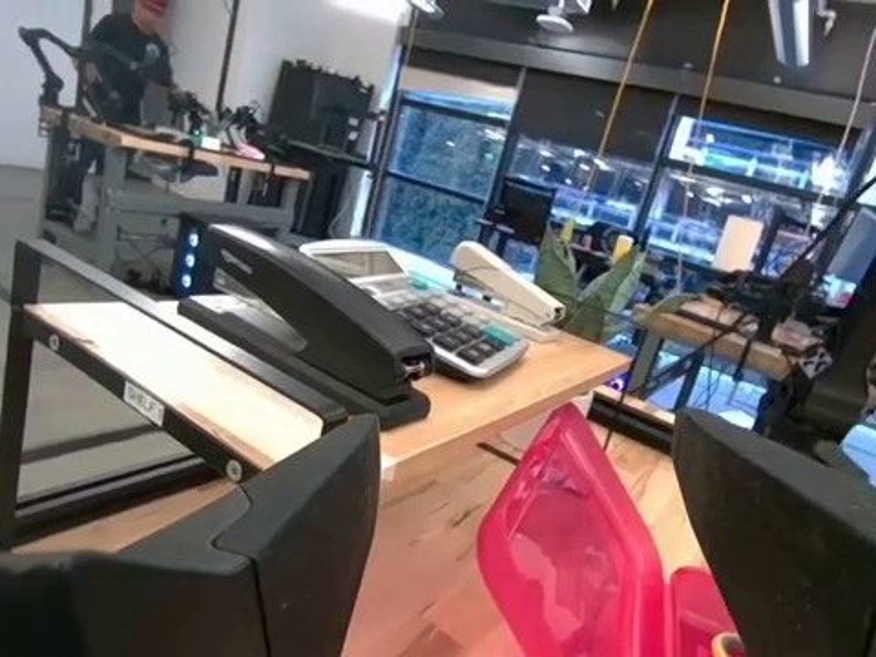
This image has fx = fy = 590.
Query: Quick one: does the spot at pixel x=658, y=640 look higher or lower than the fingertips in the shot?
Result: lower
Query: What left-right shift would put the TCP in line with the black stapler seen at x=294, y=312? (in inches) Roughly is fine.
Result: 4 left
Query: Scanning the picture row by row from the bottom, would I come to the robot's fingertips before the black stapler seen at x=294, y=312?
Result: yes
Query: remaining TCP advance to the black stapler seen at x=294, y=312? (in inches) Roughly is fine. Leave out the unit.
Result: 7
